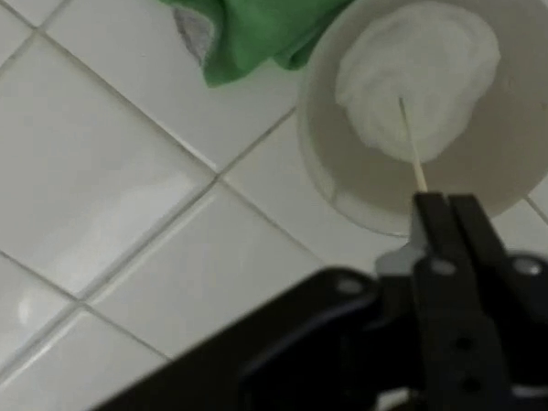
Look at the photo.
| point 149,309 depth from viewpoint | 40.5 centimetres |
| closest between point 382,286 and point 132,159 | Point 382,286 |
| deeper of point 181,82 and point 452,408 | Point 181,82 |
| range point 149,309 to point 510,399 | 33.8 centimetres |
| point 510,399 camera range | 8.5 centimetres |
